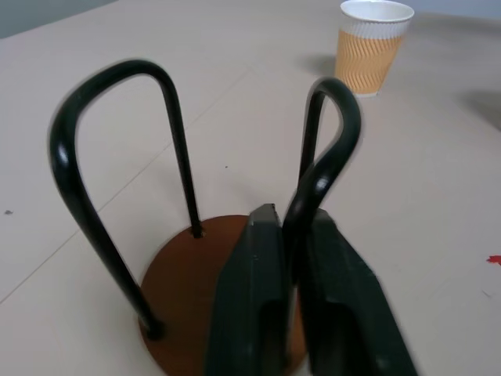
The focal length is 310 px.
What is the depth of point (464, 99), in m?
0.330
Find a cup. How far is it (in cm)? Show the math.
Location: (373, 29)
Opposite edges: (337, 45), (397, 50)
Size in pixels = sqrt((397 - 337)**2 + (50 - 45)**2) = 60 px
Actual size ~ 5.9 cm
Distance = focal length * actual size / size in pixels = 310 * 5.9 / 60 = 30.5 cm
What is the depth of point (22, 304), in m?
0.182
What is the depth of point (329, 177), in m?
0.070
